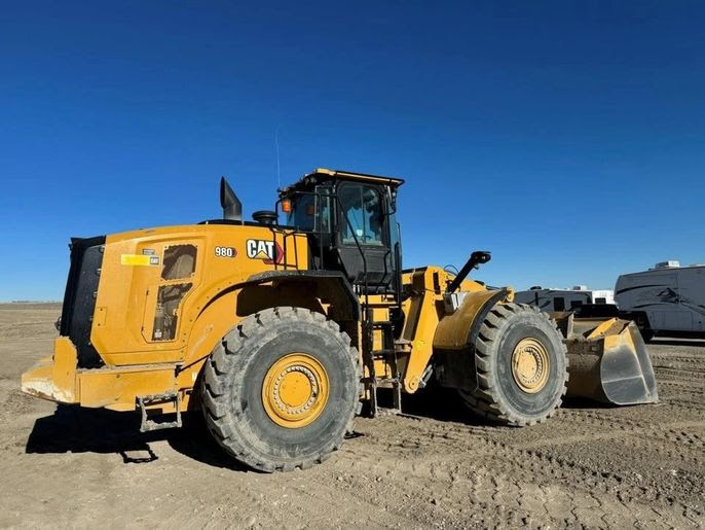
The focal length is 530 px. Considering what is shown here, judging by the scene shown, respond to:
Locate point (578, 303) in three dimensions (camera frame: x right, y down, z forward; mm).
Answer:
(10520, 1773, 24609)

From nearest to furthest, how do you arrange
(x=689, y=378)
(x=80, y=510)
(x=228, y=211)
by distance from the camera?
(x=80, y=510)
(x=228, y=211)
(x=689, y=378)

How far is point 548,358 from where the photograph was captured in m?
6.89

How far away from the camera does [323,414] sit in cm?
519

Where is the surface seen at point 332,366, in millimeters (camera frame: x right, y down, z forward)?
(-201, 1020, 5289)

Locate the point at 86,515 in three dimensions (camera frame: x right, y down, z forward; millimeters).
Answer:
(-2069, 1945, 4109)

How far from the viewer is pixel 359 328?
20.0ft

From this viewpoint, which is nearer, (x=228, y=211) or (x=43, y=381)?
(x=43, y=381)

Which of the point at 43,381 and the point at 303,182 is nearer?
the point at 43,381

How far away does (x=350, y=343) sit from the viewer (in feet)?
19.2

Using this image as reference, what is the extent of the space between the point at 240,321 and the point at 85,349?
1417 mm

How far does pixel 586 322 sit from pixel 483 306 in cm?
266

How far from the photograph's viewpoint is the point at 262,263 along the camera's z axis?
573 centimetres

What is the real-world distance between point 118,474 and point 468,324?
414 cm

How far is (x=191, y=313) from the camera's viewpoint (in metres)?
5.11

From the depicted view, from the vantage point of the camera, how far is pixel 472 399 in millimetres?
6555

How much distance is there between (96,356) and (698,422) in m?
6.82

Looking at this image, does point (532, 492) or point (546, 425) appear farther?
point (546, 425)

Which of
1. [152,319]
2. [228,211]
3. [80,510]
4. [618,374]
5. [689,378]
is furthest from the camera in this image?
[689,378]

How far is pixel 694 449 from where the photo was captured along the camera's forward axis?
5.32 m

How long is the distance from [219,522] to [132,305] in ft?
7.11

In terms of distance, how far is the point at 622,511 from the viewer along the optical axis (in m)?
3.88

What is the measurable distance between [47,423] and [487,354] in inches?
243
